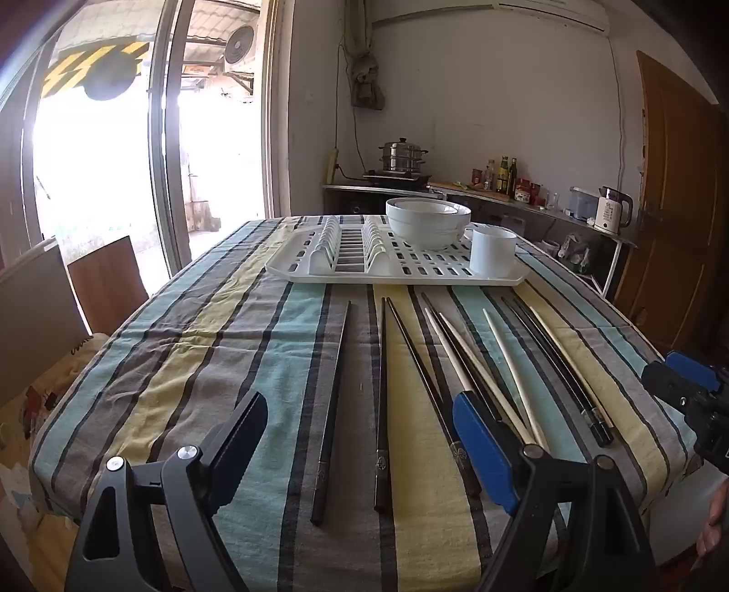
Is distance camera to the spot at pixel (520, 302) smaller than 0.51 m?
Yes

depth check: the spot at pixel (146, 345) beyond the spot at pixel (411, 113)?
No

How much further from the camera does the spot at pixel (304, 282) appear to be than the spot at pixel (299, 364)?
The depth of the spot at pixel (304, 282) minus the depth of the spot at pixel (299, 364) comes out to 0.111 m.

